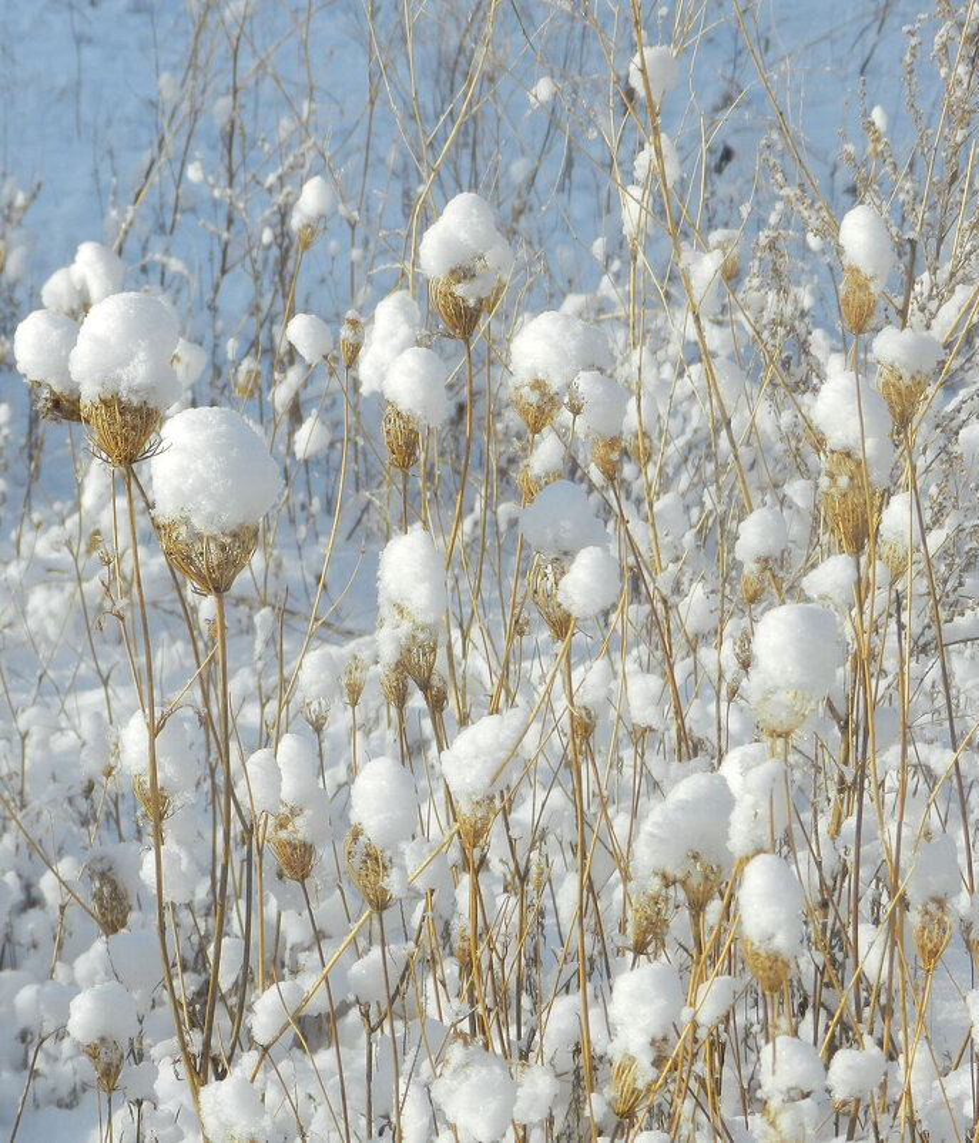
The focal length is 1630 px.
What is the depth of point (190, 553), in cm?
63.4
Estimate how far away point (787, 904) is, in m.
0.628
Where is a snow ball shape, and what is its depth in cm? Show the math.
Position in the image: (211, 493)
Opposite edges: (208, 593), (214, 409)
Apparent size = sqrt((214 - 208)^2 + (593 - 409)^2) = 184 px
Actual size: about 7.1 cm
Distance from the camera = focal length * actual size / apparent size = 1630 * 7.1 / 184 = 62.9 cm
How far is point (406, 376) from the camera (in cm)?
78.2
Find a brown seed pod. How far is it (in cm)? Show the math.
Position in the image: (847, 499)
Opposite edges: (838, 452), (855, 553)
Apparent size = sqrt((855 - 838)^2 + (553 - 452)^2) = 102 px
Actual size: about 4.7 cm
Distance from the camera = focal length * actual size / apparent size = 1630 * 4.7 / 102 = 75.1 cm
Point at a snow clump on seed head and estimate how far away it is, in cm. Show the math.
Position in the image: (793, 664)
Opposite edges: (771, 733), (811, 603)
Apparent size = sqrt((811 - 771)^2 + (733 - 603)^2) = 136 px
Actual size: about 5.5 cm
Distance from the camera = focal length * actual size / apparent size = 1630 * 5.5 / 136 = 65.9 cm
